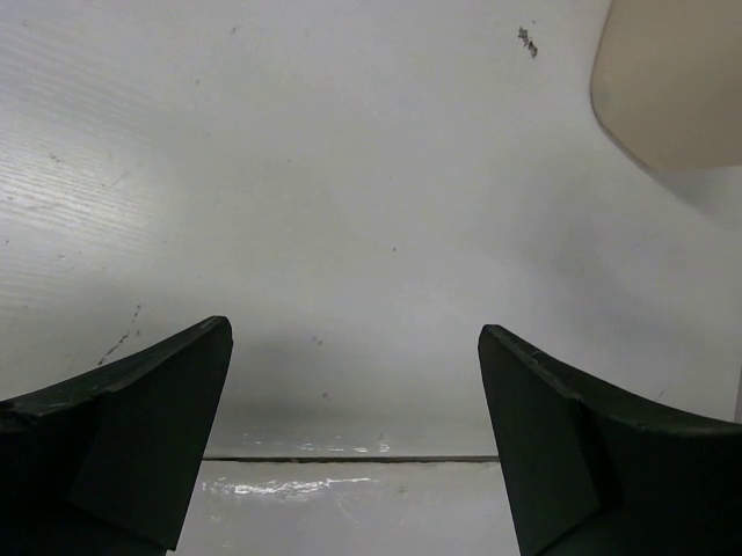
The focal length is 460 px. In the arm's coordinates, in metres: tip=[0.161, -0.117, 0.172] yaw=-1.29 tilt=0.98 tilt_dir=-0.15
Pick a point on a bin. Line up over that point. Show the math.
Bin: pixel (673, 82)
Where the gripper would land: (225, 300)
Error right in the picture ≈ 0.366 m
Error up in the picture ≈ 0.188 m
Picture right, in the arm's axes = (cos(yaw), sin(yaw)) = (cos(-1.29), sin(-1.29)) = (0.277, -0.961)
Picture up, in the arm's axes = (-sin(yaw), cos(yaw)) = (0.961, 0.277)
Move = error right × picture right + error up × picture up = 0.366 × (0.277, -0.961) + 0.188 × (0.961, 0.277) = (0.282, -0.300) m
Goal = tip + move = (0.161, -0.117) + (0.282, -0.300) = (0.443, -0.417) m
Distance to move = √(0.282² + (-0.300)²) = 0.412 m
Already lined up (within 0.02 m)? 0.412 ≥ 0.02, so no
